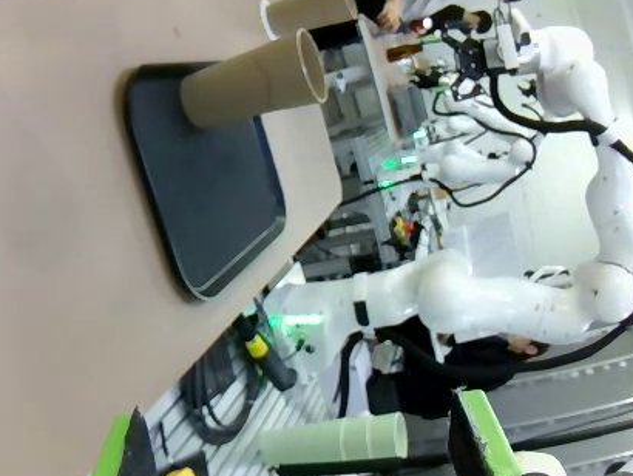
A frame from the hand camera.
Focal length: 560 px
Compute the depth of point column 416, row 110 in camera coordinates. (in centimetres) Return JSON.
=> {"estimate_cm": 265.1}
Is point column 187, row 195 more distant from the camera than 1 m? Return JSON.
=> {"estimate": false}
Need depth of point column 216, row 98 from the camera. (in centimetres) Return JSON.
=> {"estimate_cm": 61.8}
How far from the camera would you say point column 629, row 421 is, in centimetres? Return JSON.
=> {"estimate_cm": 69.3}
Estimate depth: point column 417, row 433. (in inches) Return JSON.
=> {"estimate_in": 153.1}
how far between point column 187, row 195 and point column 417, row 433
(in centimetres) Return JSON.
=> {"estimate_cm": 369.5}
